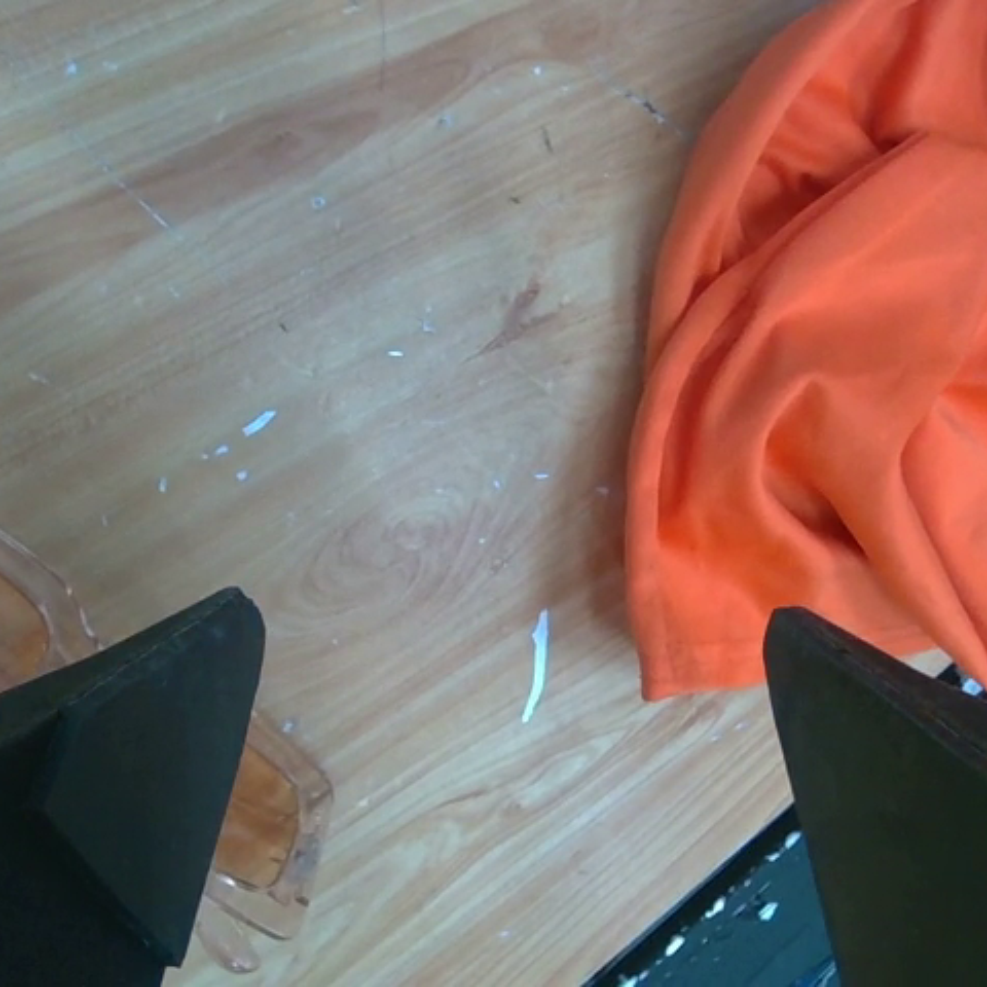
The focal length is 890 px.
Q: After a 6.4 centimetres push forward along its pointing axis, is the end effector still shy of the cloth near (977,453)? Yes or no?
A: yes
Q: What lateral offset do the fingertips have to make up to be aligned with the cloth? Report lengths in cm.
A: My estimate is 15.3 centimetres right.
